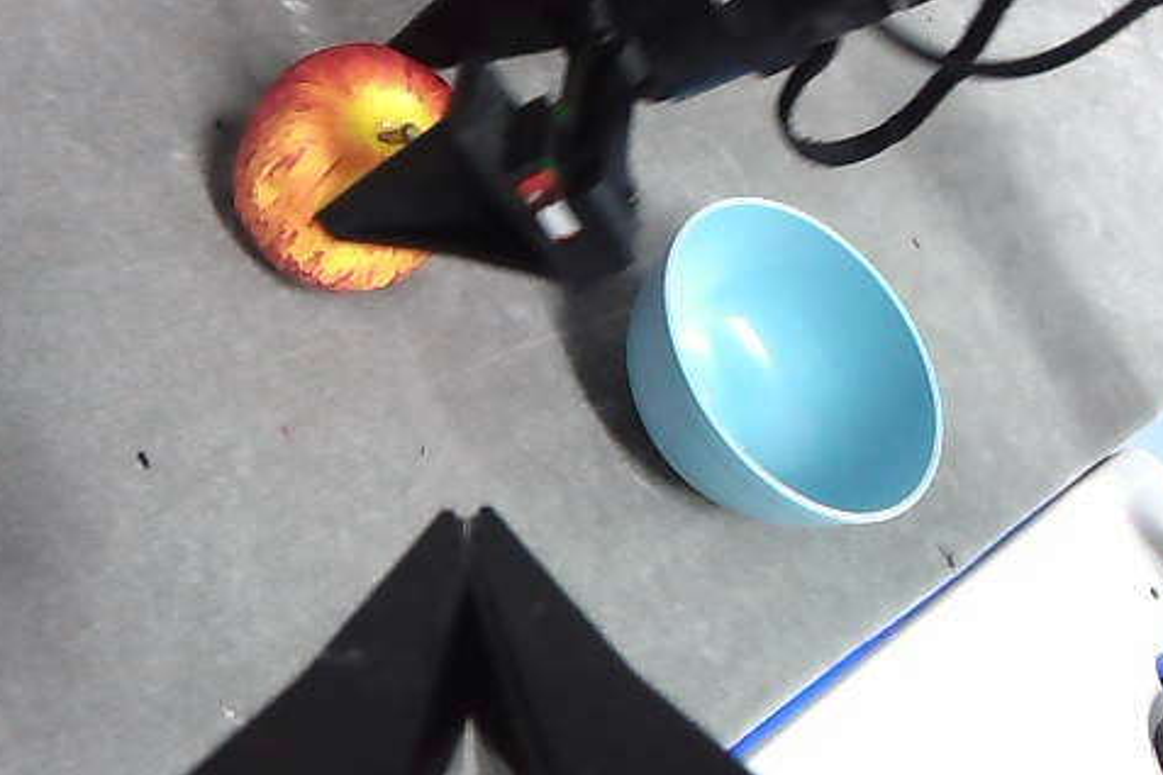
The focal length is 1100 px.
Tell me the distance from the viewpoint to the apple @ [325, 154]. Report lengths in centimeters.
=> 32.2 cm
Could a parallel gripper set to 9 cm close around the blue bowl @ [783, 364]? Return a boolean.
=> False
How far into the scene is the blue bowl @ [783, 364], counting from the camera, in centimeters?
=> 44.0 cm
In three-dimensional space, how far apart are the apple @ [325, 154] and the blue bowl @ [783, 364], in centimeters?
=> 21.7 cm
